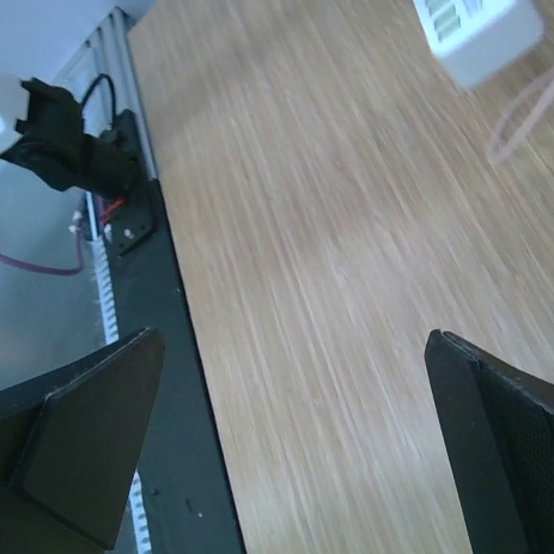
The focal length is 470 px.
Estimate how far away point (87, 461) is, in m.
0.102
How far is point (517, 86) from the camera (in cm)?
33.6
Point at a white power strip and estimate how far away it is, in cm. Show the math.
Pixel: (476, 36)
Opposite edges: (428, 44), (536, 44)
Span in pixels = 536 − 428 = 108 px
Physical span ≈ 5.4 cm
Depth = focal length × physical span / span in pixels = 470 × 5.4 / 108 = 23.5 cm
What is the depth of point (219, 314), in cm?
45.5
